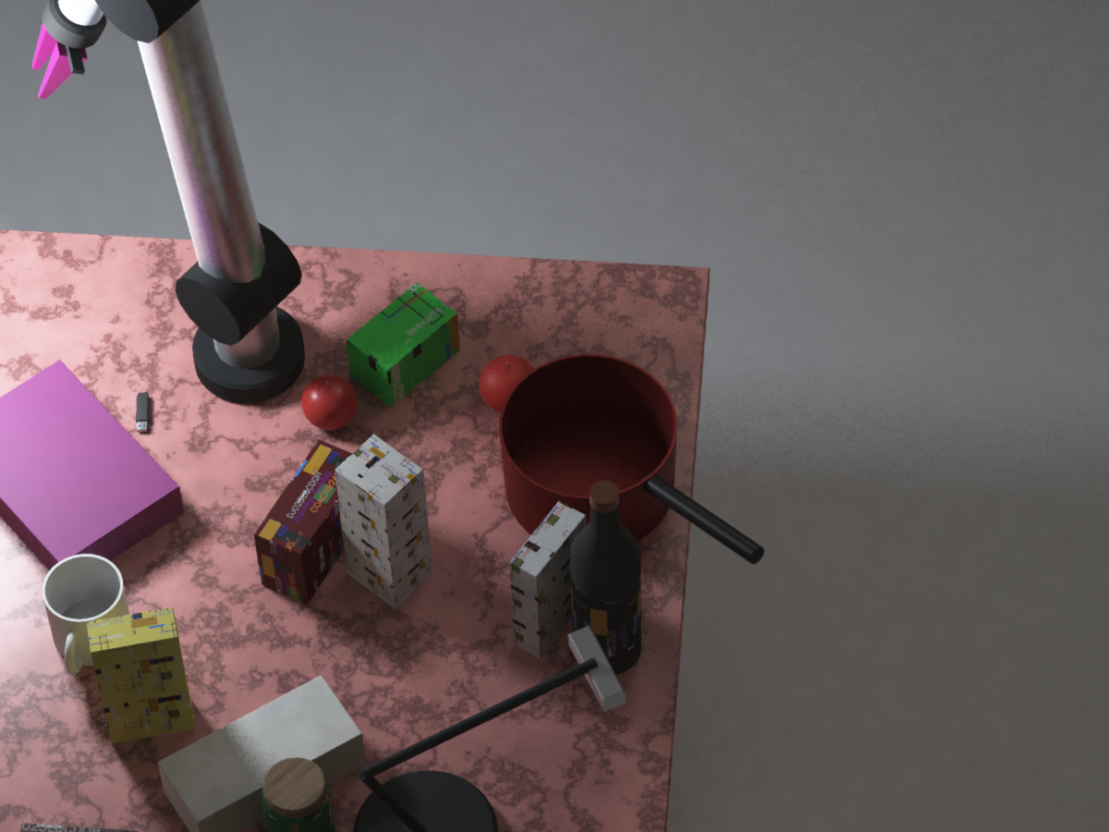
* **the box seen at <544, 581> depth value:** 4.00m
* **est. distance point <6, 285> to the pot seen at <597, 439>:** 0.75m
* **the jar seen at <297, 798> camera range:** 3.87m
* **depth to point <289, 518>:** 4.10m
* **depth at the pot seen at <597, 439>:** 4.28m
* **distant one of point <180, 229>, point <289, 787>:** point <180, 229>
